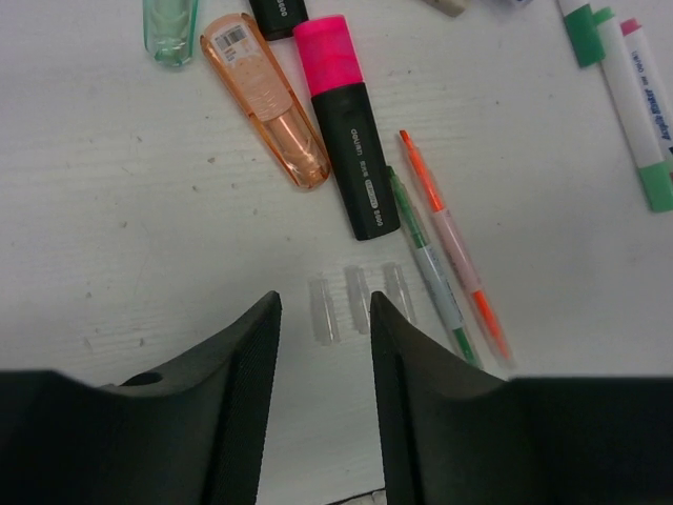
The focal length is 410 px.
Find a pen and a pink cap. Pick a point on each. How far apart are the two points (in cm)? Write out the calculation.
Pen: pixel (445, 225), depth ≈ 21.9 cm
Pink cap: pixel (328, 55), depth ≈ 18.9 cm
Difference across the image ≈ 9.8 cm
Depth difference = 21.9 - 18.9 = 3.0 cm
Total distance = √(difference across the image² + depth difference²) = √(9.8² + 3.0²) = 10.2 cm
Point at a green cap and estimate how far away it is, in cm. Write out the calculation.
Position in the image: (655, 176)
Opposite edges: (655, 164), (655, 211)
Span in the image = 211 - 164 = 47 px
Physical span ≈ 2.8 cm
Depth = focal length · physical span / span in the image = 410 · 2.8 / 47 = 24.4 cm
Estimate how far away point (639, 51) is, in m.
0.229
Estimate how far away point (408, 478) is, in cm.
7.7
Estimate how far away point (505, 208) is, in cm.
22.8
